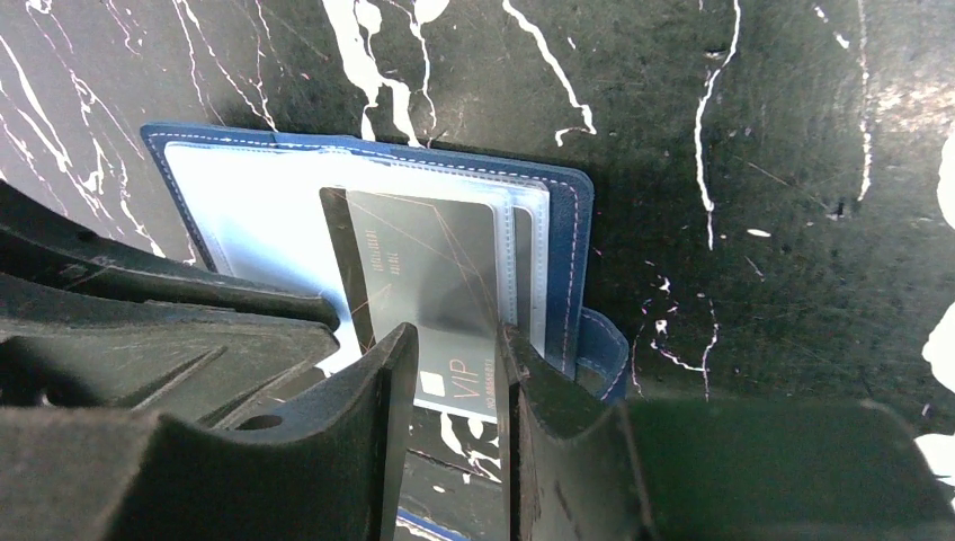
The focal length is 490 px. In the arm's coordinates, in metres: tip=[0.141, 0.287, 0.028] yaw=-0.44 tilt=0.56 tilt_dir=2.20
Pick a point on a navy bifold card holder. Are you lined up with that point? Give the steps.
Navy bifold card holder: pixel (436, 237)
Where the gripper would land: (462, 321)
Offset right in the picture ~ -0.008 m
Offset up in the picture ~ 0.028 m
Picture right, in the arm's axes = (cos(yaw), sin(yaw)) = (cos(-0.44), sin(-0.44)) = (0.905, -0.426)
Picture up, in the arm's axes = (-sin(yaw), cos(yaw)) = (0.426, 0.905)
Move = offset right * picture right + offset up * picture up = -0.008 * (0.905, -0.426) + 0.028 * (0.426, 0.905) = (0.005, 0.029) m
Goal = tip + move = (0.141, 0.287) + (0.005, 0.029) = (0.146, 0.316) m
Length of the move = sqrt(0.005**2 + 0.029**2) = 0.029 m
Lined up (within 0.02 m)? 0.029 >= 0.02, so no
